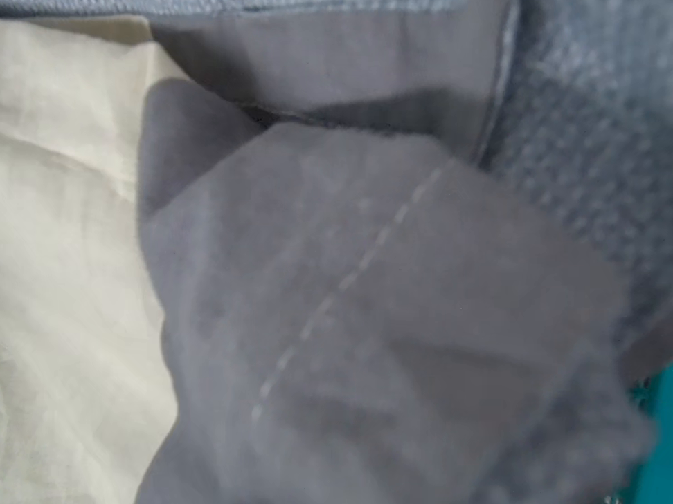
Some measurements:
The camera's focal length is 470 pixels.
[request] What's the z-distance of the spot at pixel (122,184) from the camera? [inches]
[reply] 4.8 in.
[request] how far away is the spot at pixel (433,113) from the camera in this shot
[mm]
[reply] 75 mm.
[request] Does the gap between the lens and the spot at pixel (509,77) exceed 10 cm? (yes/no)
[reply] No.
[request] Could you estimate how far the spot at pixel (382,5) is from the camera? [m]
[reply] 0.078 m.
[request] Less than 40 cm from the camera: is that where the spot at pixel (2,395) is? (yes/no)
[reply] Yes.
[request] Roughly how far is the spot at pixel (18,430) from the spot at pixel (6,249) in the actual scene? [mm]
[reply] 73 mm.
